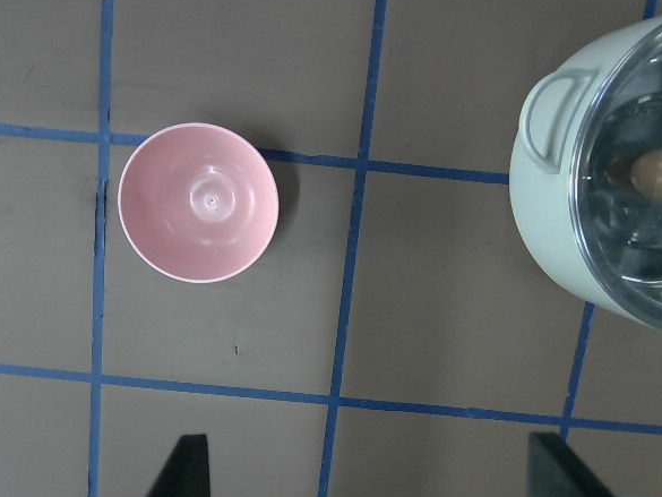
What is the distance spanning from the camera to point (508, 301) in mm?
513

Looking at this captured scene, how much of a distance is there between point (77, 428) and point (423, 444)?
0.36 metres

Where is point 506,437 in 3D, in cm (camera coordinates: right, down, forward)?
(18.1, 19.5, 53.8)

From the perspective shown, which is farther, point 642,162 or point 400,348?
point 400,348

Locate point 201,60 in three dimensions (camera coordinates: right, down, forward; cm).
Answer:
(-11.6, -16.9, 47.1)

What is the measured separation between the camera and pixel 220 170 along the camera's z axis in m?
0.48

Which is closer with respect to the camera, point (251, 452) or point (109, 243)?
point (109, 243)

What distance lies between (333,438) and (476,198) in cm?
28.1

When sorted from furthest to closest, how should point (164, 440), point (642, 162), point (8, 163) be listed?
1. point (164, 440)
2. point (8, 163)
3. point (642, 162)

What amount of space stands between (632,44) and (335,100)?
0.23 meters

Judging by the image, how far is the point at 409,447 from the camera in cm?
53.8

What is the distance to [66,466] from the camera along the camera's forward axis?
53.8cm

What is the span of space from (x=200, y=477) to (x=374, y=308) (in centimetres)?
38.4

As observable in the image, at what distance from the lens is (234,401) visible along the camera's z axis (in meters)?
0.53

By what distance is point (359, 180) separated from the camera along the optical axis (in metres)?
0.49

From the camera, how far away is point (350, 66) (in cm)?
47.4

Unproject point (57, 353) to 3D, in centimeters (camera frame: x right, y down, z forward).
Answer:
(-27.3, 10.5, 51.7)

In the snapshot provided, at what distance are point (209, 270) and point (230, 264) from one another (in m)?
0.02

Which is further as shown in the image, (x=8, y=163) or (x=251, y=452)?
(x=251, y=452)

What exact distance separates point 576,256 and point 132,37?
0.42 metres

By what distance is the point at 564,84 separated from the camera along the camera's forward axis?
1.256ft

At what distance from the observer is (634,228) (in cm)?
45.4

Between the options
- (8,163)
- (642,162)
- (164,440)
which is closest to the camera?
(642,162)
